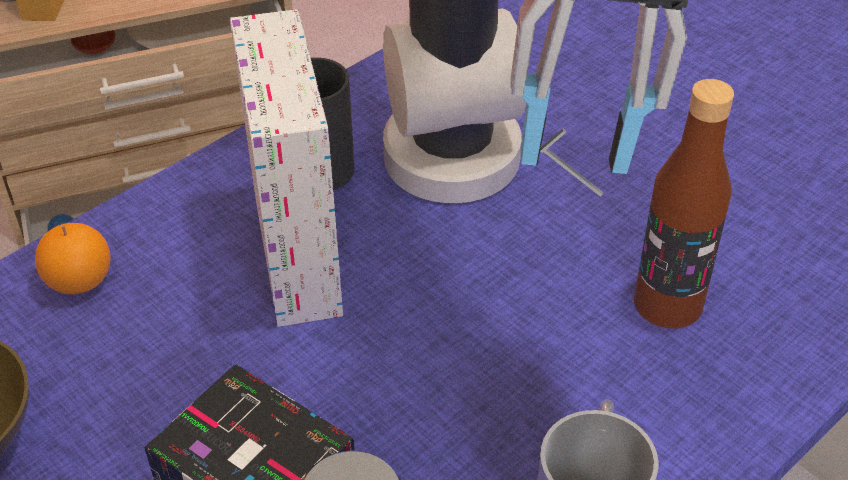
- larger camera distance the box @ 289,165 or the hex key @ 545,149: The box
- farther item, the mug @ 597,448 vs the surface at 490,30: The surface at 490,30
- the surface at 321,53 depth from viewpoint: 2760 millimetres
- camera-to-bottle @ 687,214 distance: 915 millimetres
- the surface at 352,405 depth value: 953 millimetres
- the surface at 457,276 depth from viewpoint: 1052 millimetres
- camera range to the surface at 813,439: 943 millimetres
